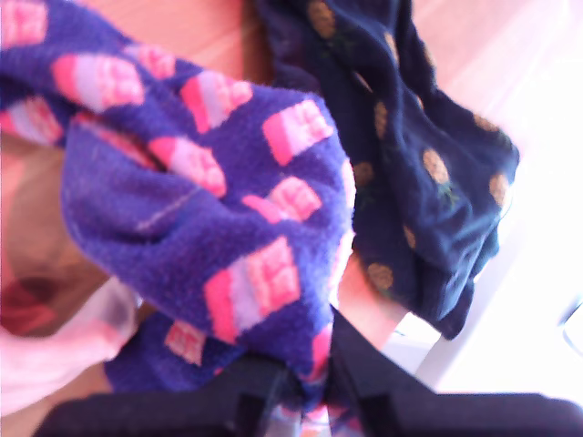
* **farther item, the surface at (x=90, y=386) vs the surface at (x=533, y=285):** The surface at (x=533, y=285).
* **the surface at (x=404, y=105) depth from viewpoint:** 183 millimetres.
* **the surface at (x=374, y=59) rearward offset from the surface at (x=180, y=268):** 81 millimetres.
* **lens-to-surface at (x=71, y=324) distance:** 127 millimetres.
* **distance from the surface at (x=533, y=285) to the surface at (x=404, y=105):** 182 millimetres.
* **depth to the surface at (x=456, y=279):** 199 millimetres.
